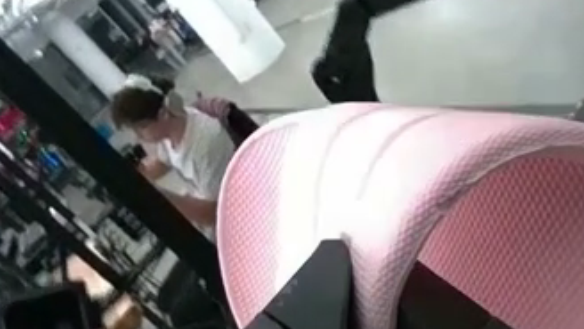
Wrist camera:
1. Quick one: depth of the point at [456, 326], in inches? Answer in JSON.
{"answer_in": 2.8}
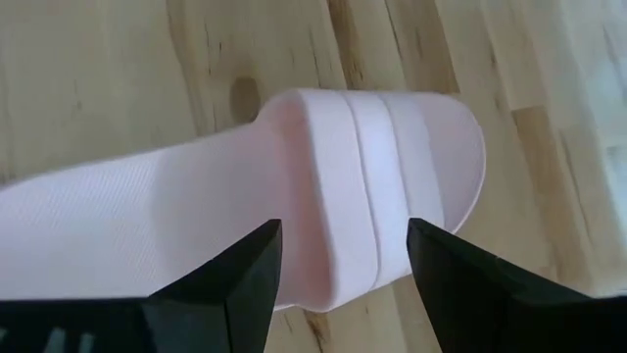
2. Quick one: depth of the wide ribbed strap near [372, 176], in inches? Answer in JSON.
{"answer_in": 5.6}
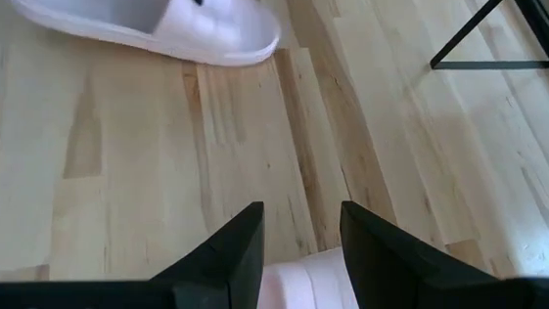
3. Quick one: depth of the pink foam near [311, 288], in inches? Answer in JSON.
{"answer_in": 8.6}
